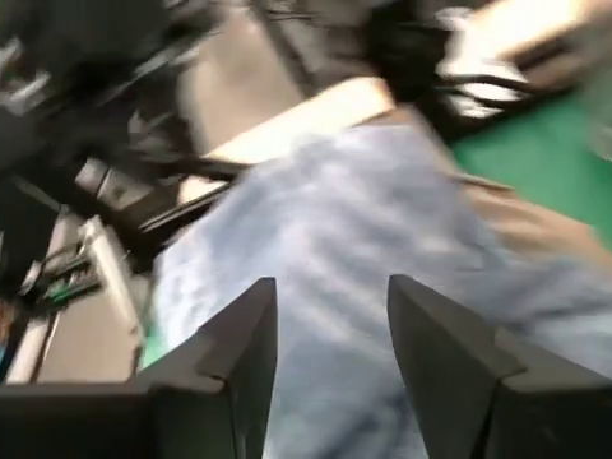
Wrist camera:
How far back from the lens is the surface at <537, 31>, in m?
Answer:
That's 0.425 m.
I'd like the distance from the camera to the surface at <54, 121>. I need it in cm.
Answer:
Its depth is about 21.7 cm.
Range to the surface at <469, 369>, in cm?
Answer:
Roughly 6.6 cm.
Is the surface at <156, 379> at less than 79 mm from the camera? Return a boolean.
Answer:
True
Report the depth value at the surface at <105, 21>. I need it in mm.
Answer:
That's 198 mm.
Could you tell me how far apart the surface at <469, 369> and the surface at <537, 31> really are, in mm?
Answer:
I'd say 471 mm.
